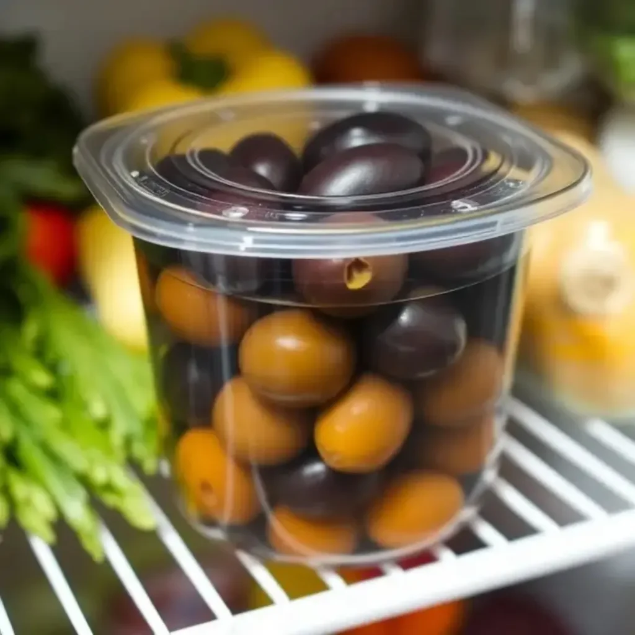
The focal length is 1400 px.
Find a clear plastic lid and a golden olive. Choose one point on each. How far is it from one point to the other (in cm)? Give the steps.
Clear plastic lid: pixel (273, 221), depth: about 30.1 cm
Golden olive: pixel (296, 359), depth: about 30.7 cm
Gap in the image plane: about 3.0 cm
Depth gap = 30.7 - 30.1 = 0.6 cm
Total distance = sqrt(gap in the image plane^2 + depth gap^2) = sqrt(3.0^2 + 0.6^2) = 3.1 cm
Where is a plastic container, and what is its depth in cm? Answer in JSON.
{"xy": [331, 306], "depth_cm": 30.6}
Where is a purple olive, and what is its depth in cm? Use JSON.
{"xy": [367, 136], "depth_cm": 33.4}
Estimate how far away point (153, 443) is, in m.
0.365
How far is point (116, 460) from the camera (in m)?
0.353
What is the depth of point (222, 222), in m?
0.301
